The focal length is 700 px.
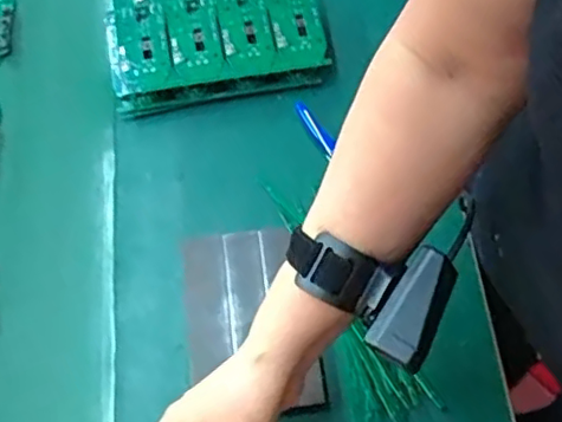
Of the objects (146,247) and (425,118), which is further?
(146,247)

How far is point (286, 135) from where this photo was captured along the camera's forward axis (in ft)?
2.16

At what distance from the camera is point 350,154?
409 mm

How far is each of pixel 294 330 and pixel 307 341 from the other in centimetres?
1.2

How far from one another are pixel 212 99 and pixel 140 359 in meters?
0.26

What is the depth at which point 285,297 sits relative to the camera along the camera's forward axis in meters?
0.43

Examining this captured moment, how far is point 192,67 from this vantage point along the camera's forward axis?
659 millimetres

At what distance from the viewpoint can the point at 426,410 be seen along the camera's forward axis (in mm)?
535

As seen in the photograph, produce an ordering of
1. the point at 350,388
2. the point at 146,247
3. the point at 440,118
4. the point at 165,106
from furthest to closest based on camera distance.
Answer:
the point at 165,106 → the point at 146,247 → the point at 350,388 → the point at 440,118

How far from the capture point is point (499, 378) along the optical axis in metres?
0.55

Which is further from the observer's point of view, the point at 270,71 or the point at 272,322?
the point at 270,71

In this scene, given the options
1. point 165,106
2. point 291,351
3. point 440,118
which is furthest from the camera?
point 165,106

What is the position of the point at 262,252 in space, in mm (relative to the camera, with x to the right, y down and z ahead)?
(-16, 35, 591)

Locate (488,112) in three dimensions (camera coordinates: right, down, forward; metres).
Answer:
(0.113, -0.054, 0.381)

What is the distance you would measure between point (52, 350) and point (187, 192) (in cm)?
17.8

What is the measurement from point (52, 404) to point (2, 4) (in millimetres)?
450

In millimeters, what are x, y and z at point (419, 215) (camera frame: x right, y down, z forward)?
(82, 3, 412)

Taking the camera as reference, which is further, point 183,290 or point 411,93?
point 183,290

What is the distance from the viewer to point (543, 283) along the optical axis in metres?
0.44

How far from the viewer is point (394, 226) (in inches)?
16.04

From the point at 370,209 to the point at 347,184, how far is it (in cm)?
2.1

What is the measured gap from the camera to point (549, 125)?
0.28 meters

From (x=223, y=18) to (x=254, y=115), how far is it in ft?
0.33
